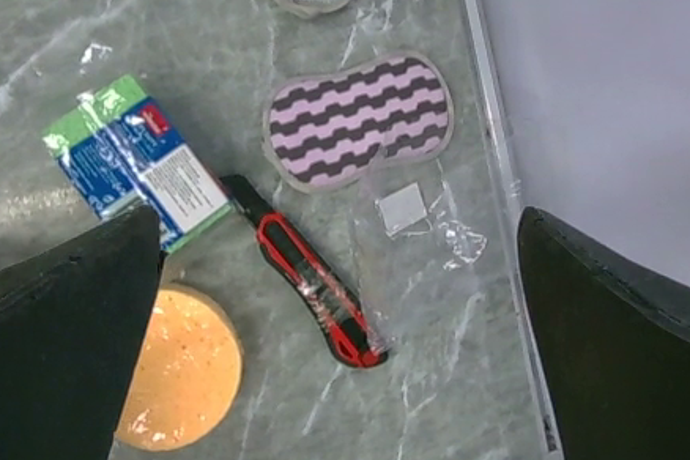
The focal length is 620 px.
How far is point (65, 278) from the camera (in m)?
0.10
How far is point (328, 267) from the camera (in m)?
0.48
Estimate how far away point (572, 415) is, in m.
0.11
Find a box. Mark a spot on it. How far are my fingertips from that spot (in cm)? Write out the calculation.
Where the fingertips would meet: pixel (337, 223), depth ≈ 14.9 cm
Box: pixel (118, 148), depth ≈ 40.8 cm
Ahead = object depth - fingertip depth = 40.8 - 14.9 = 25.9 cm
Right of the fingertips ≈ -15.4 cm
Down from the fingertips ≈ -1.7 cm
Distance = √(ahead² + right² + down²) = √(25.9² + (-15.4)² + (-1.7)²) = 30.2 cm
